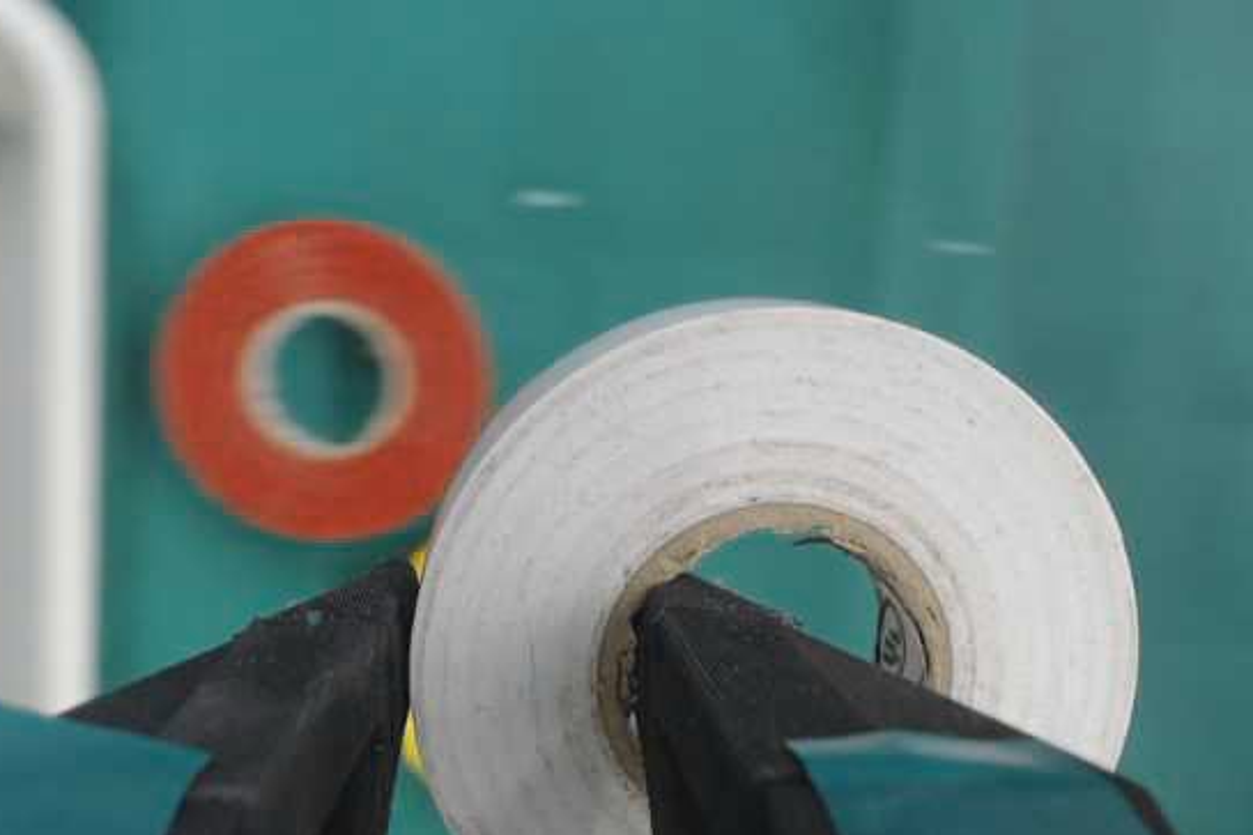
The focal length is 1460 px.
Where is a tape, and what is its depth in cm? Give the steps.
Pixel: (283, 481)
Opposite edges: (159, 380), (488, 380)
Span in pixels = 488 - 159 = 329 px
Physical span: about 7.7 cm
Depth = focal length * physical span / span in pixels = 1460 * 7.7 / 329 = 34.2 cm
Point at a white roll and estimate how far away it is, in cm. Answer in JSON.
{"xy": [709, 424], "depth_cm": 14.3}
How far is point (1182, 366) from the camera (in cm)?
38.1
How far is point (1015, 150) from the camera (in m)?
0.37
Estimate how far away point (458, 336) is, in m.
0.34
